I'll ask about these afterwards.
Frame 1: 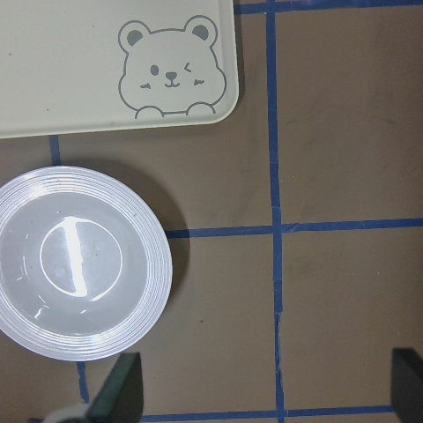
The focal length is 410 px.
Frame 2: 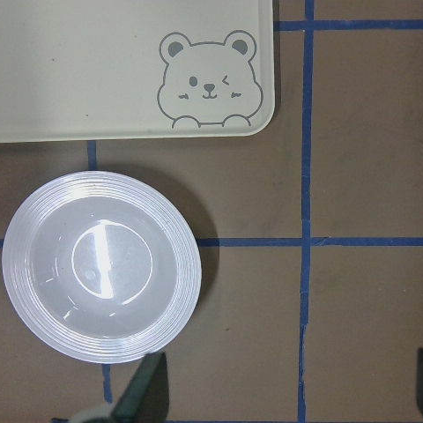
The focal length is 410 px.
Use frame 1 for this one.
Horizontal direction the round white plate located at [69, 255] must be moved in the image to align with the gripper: right.
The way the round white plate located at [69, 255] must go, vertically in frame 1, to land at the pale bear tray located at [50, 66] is up.
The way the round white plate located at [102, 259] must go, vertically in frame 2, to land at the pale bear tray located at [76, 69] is up.
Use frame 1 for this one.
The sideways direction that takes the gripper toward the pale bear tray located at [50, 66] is left.
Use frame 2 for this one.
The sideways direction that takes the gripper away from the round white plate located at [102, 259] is right.
